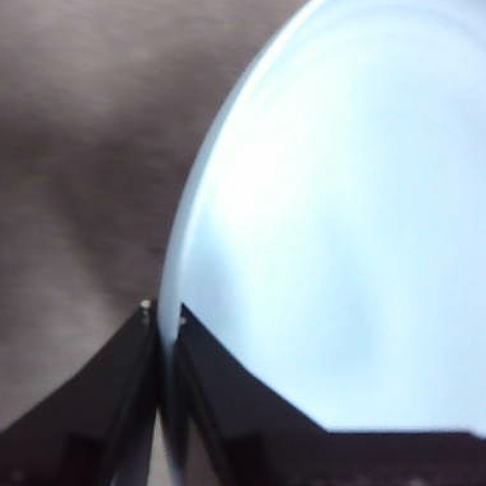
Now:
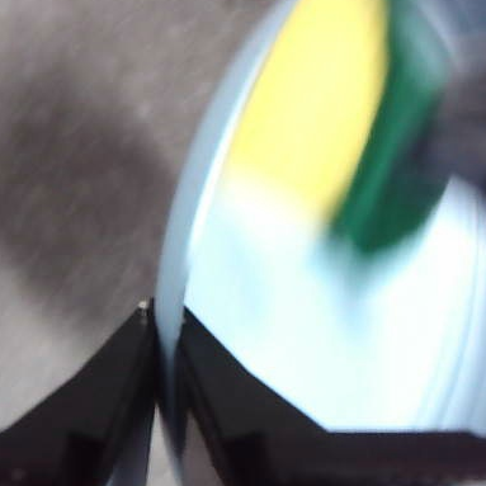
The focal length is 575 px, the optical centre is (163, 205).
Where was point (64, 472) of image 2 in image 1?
on the gripper
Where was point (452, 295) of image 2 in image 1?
out of view
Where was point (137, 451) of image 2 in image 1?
on the gripper
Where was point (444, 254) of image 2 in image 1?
out of view
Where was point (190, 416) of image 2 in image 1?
on the gripper
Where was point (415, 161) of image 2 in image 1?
out of view
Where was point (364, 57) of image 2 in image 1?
out of view
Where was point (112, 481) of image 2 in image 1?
on the gripper
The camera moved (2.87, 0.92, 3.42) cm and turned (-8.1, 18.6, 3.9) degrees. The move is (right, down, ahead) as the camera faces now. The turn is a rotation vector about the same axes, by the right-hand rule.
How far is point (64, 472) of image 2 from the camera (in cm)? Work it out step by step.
Match in image 1: it moves with the camera, so can't triangulate
Estimated depth ≈ 5.4 cm
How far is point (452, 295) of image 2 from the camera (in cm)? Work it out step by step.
Match in image 1: out of view, so can't triangulate
Estimated depth ≈ 21.6 cm
